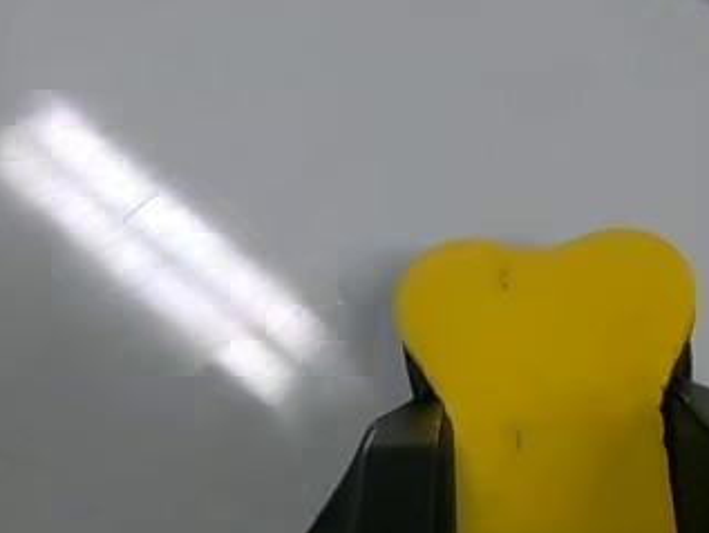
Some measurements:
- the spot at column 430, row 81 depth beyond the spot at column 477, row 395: 44 millimeters
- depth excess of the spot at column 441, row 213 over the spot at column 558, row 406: 40 millimeters
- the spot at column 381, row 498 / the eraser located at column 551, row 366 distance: 29 millimeters
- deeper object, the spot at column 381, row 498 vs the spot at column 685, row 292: the spot at column 685, row 292
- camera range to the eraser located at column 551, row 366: 95 millimeters
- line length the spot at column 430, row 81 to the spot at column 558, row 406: 64 millimeters
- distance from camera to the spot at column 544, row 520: 88 millimeters
